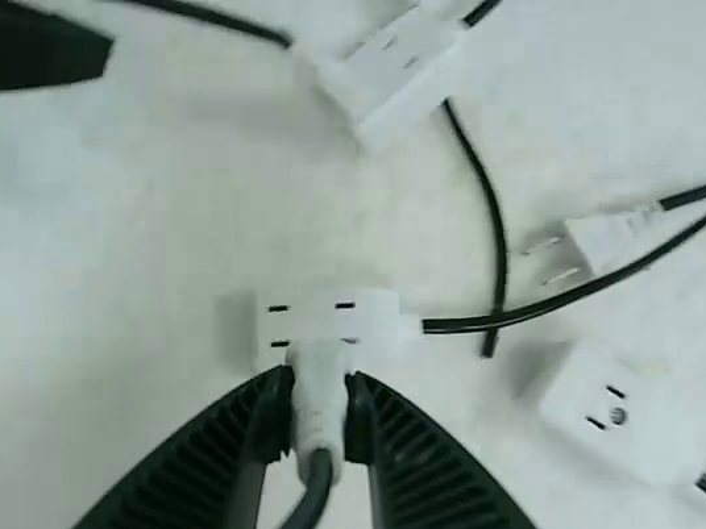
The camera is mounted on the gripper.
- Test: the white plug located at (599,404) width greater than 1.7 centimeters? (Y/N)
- Y
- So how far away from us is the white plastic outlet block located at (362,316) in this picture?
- About 19.8 centimeters
